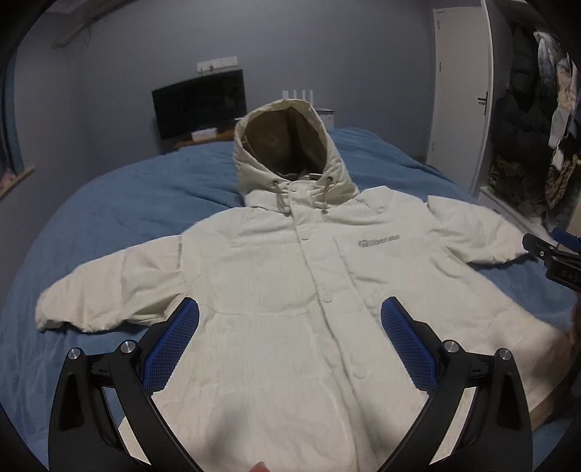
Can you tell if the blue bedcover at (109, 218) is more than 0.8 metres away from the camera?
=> No
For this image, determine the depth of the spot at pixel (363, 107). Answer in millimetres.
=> 1723
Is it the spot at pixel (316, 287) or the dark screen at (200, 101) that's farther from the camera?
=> dark screen at (200, 101)
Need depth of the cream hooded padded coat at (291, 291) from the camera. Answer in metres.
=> 0.332
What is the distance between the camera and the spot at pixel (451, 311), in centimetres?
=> 23.5
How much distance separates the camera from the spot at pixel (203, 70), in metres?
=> 1.283
